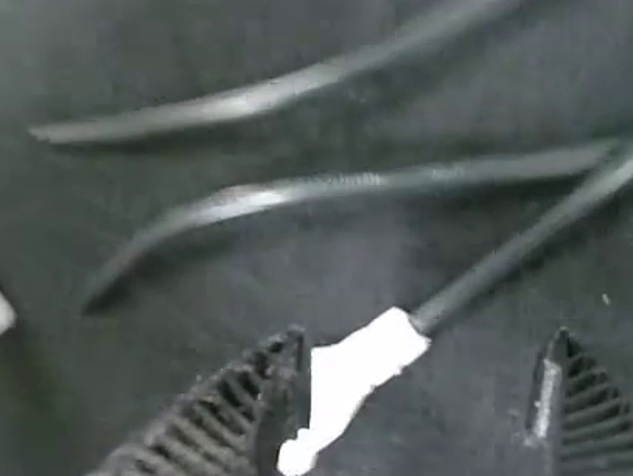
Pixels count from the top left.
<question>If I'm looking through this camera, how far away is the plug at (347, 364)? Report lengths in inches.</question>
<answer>5.9 in</answer>
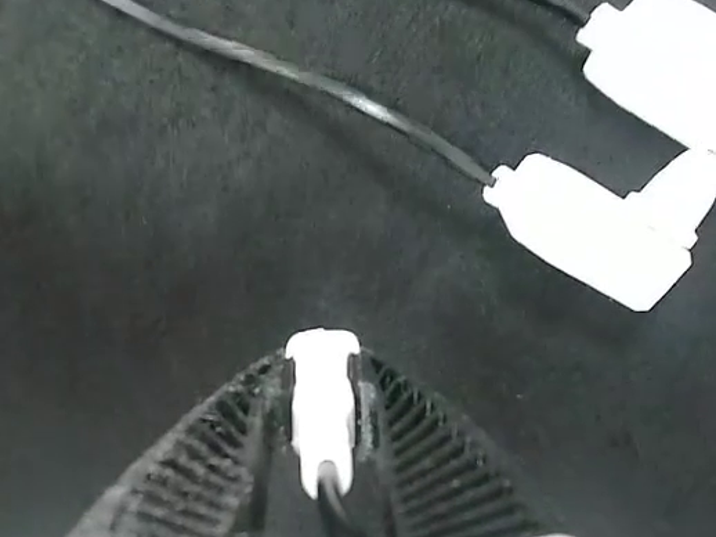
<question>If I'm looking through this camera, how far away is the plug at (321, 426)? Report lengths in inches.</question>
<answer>4.7 in</answer>
